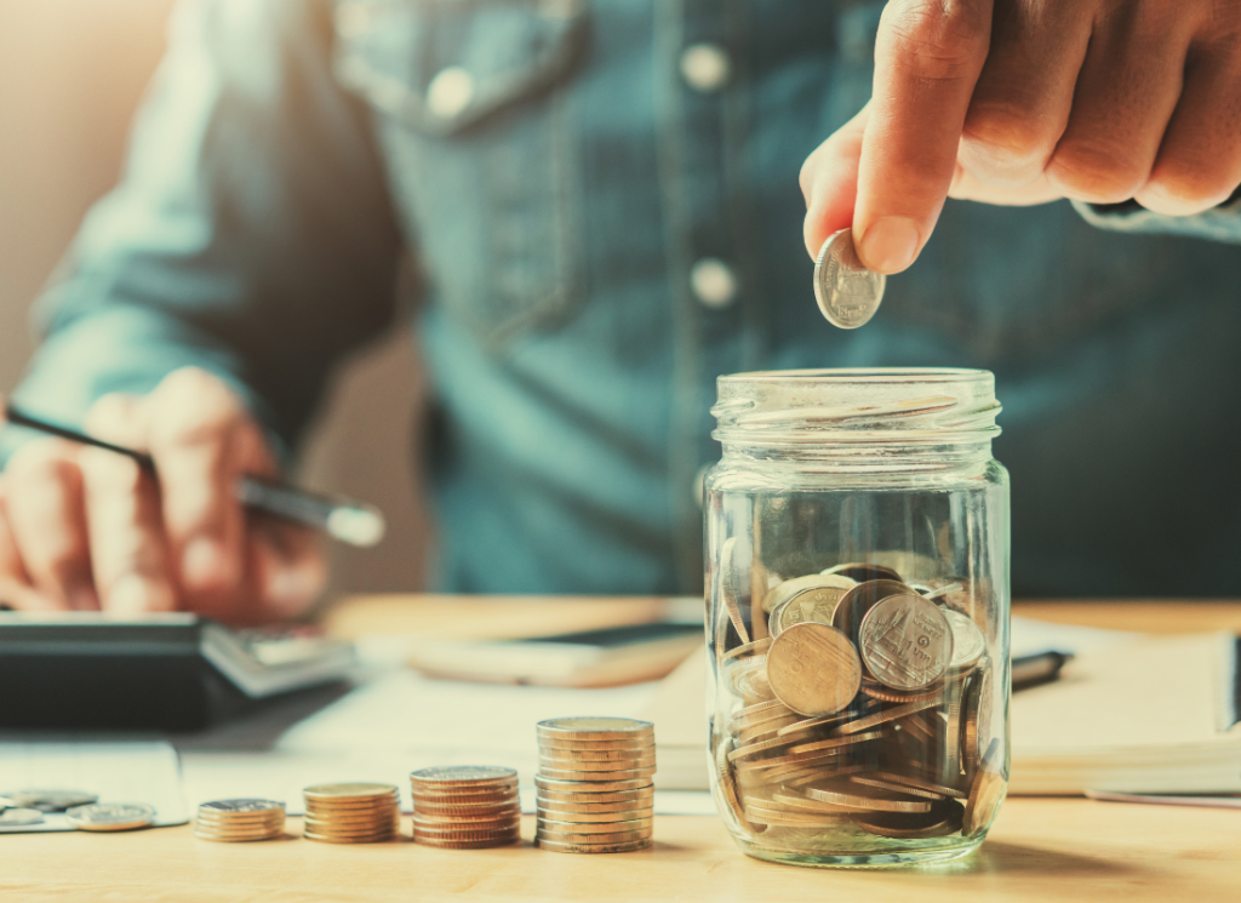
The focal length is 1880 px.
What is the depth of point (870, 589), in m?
0.425
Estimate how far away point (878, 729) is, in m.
0.421
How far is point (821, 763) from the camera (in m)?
0.421
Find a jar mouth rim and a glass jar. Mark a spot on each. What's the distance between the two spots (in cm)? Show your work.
Jar mouth rim: pixel (867, 375), depth ~ 46.2 cm
Glass jar: pixel (857, 615), depth ~ 42.2 cm
Gap in the image plane ~ 5.6 cm
Depth gap = 46.2 - 42.2 = 4.0 cm
Total distance = sqrt(gap in the image plane**2 + depth gap**2) = sqrt(5.6**2 + 4.0**2) = 6.9 cm
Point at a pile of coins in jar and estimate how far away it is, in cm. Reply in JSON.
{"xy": [857, 710], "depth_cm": 42.0}
